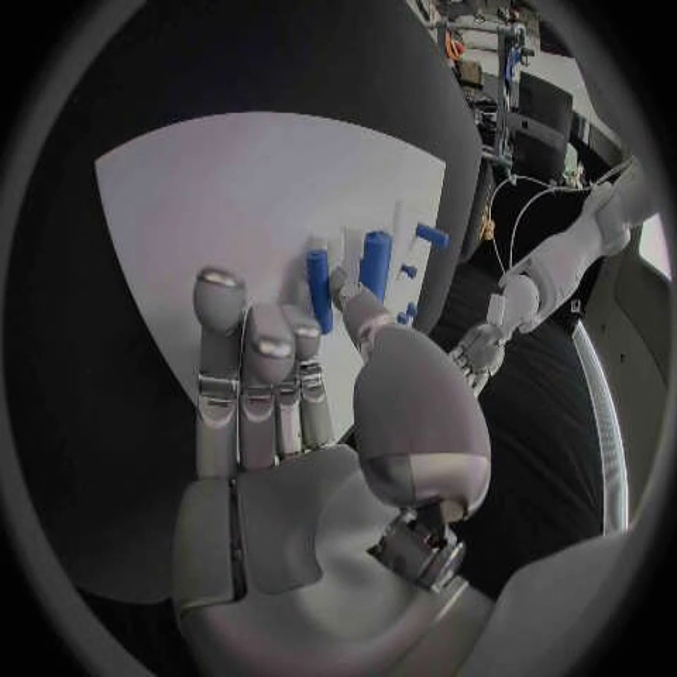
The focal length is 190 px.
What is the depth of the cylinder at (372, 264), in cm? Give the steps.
Real size ≈ 2.5 cm
Edges: (359, 263), (389, 267)
Size in the image = √((389 − 359)² + (267 − 263)²) = 30 px
Distance = focal length × real size / size in the image = 190 × 2.5 / 30 = 15.8 cm
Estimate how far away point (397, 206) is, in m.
0.181
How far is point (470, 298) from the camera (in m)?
1.629
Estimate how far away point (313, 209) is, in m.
0.119
